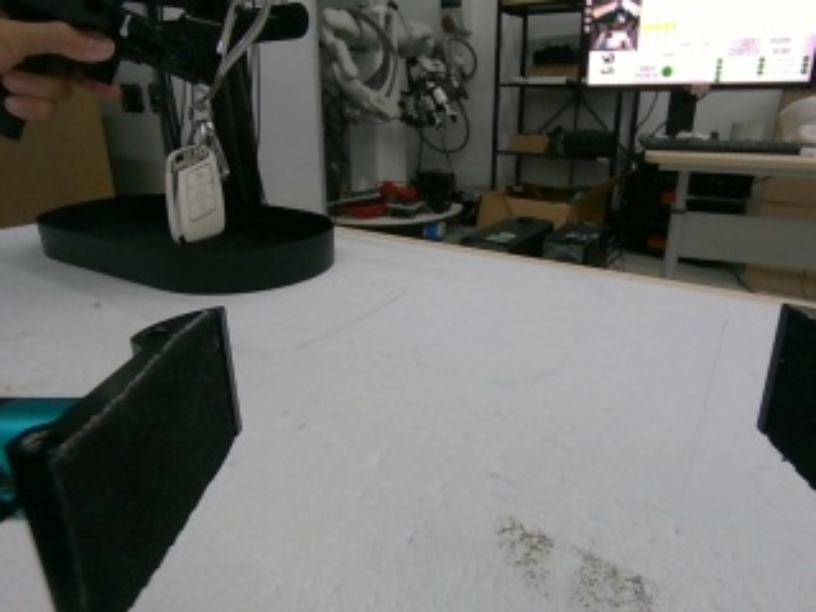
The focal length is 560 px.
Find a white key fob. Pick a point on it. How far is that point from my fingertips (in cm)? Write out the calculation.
Where the fingertips would meet: at (481, 337), depth ≈ 11.2 cm
White key fob: at (192, 172), depth ≈ 38.2 cm
Forward = object depth - fingertip depth = 38.2 - 11.2 = 27.0 cm
Right of the fingertips ≈ -17.8 cm
Down from the fingertips ≈ -9.9 cm
Distance = √(forward² + right² + down²) = √(27.0² + (-17.8)² + (-9.9)²) = 33.8 cm
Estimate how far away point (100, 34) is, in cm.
34.4
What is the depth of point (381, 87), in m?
2.589
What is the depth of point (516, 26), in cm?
314.4
